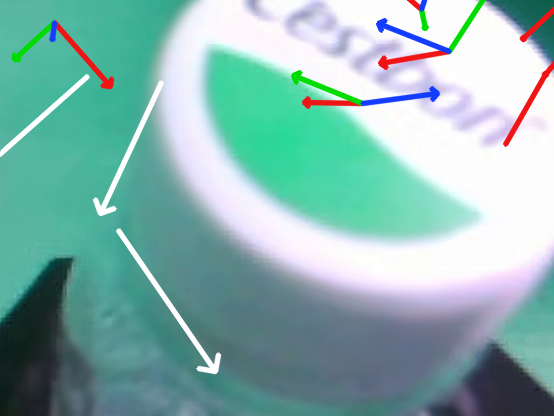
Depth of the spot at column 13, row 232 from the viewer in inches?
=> approximately 10 inches
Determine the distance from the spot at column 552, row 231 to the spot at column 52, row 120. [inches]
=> approximately 6 inches
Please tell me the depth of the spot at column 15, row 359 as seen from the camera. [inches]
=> approximately 4 inches
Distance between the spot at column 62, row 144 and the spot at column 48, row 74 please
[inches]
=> approximately 1 inch
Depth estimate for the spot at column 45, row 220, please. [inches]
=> approximately 10 inches
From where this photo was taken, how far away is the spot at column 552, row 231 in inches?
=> approximately 11 inches
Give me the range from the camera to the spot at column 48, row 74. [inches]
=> approximately 11 inches
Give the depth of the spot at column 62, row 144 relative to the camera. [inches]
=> approximately 11 inches
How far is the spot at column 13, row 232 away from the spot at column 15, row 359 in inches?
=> approximately 7 inches
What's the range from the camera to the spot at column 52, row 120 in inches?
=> approximately 11 inches
